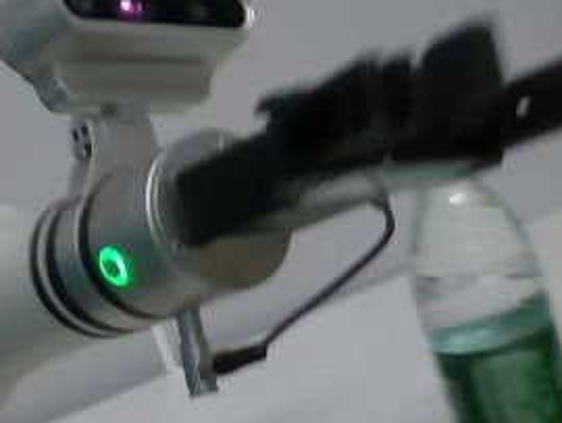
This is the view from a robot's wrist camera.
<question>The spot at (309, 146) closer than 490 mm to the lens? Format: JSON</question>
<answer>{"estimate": true}</answer>
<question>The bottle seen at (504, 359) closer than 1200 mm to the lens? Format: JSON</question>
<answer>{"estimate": true}</answer>
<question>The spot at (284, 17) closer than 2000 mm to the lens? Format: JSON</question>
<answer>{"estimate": true}</answer>
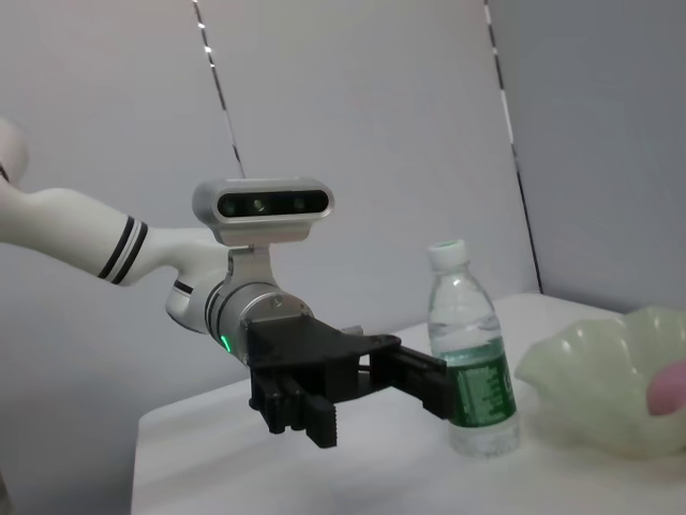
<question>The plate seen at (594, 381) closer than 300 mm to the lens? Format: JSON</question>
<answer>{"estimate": false}</answer>
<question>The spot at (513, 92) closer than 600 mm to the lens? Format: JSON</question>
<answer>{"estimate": false}</answer>
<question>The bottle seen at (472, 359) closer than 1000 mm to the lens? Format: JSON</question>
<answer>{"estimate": true}</answer>
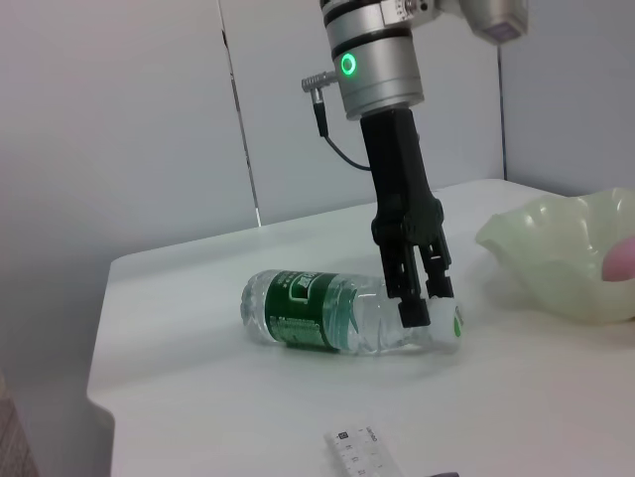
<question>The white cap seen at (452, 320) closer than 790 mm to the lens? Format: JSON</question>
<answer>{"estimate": true}</answer>
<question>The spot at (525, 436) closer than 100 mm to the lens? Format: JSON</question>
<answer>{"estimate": false}</answer>
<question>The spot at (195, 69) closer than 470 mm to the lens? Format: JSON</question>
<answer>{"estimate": false}</answer>
